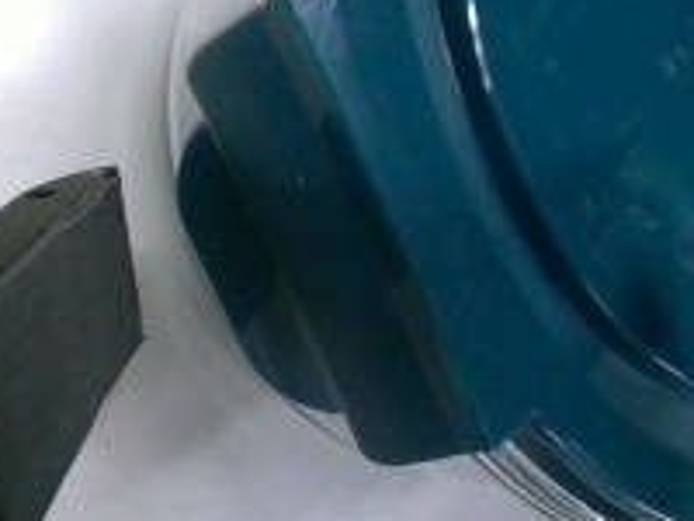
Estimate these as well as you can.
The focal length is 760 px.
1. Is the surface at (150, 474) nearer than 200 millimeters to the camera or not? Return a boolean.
True
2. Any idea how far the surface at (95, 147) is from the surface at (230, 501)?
65 millimeters
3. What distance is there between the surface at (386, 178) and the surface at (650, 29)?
71 millimeters
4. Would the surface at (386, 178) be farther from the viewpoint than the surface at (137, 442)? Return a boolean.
False
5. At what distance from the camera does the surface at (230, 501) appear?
132 millimeters
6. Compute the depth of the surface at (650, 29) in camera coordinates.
116 millimeters
